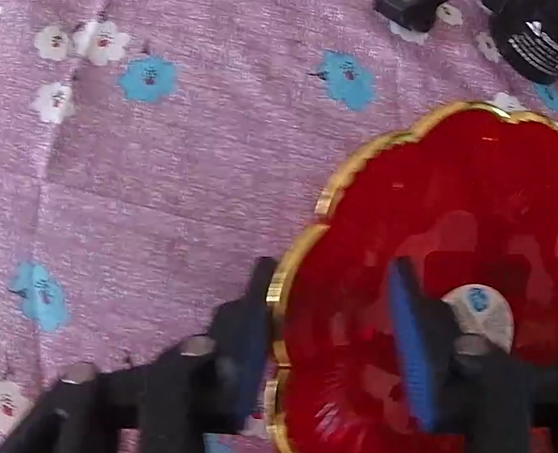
- depth reading for point x=109, y=128: 13.9 centimeters
- depth reading for point x=383, y=193: 12.0 centimeters
- depth reading for point x=545, y=265: 14.0 centimeters
- depth reading for point x=259, y=147: 14.7 centimeters
- depth reading for point x=471, y=370: 6.9 centimeters
- depth reading for point x=279, y=42: 15.8 centimeters
